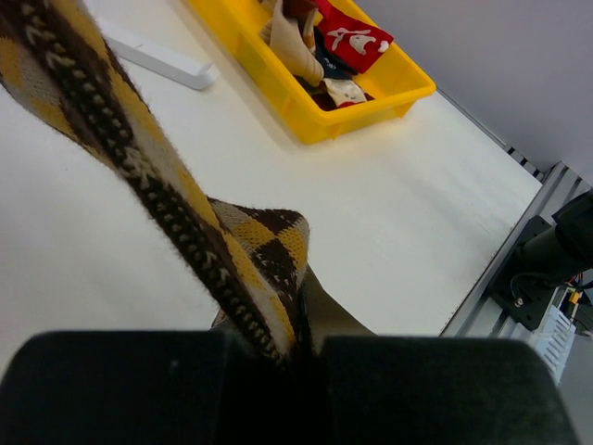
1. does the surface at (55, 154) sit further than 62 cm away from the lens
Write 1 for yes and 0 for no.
0
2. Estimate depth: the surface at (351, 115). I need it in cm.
43.4 cm
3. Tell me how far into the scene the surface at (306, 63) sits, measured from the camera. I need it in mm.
453 mm
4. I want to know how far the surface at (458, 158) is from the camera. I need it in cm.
56.5 cm
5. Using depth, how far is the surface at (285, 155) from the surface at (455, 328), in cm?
27.4 cm
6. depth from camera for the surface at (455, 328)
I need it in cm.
38.9 cm
